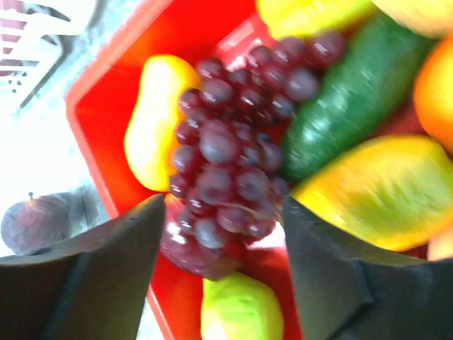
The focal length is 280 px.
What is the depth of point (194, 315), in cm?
24.7
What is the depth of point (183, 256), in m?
0.211
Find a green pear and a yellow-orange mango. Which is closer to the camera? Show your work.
Green pear: pixel (240, 311), depth ≈ 21.0 cm
Yellow-orange mango: pixel (376, 192), depth ≈ 14.0 cm
Compare the depths: 14.0 < 21.0
Answer: yellow-orange mango
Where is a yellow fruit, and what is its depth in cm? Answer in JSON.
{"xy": [153, 135], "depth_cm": 22.0}
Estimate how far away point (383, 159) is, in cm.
14.1
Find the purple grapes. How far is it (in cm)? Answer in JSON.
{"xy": [230, 160], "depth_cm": 16.0}
